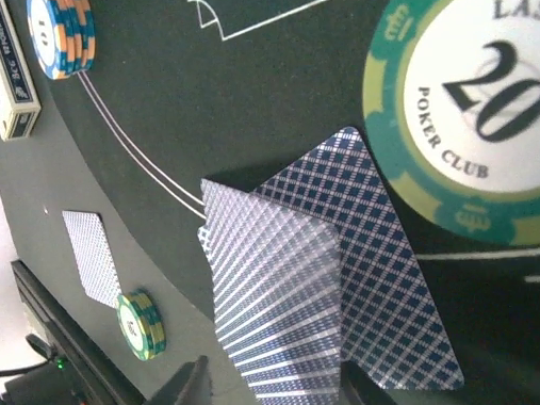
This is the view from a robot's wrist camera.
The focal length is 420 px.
Query: If the tilted card at <283, 300> is towed to the left on screen, is it being pulled toward the flat card at <390, 269>?
Result: no
Query: To back away from the flat card at <390, 269>, should the gripper move toward the left or right side of the image?
Result: left
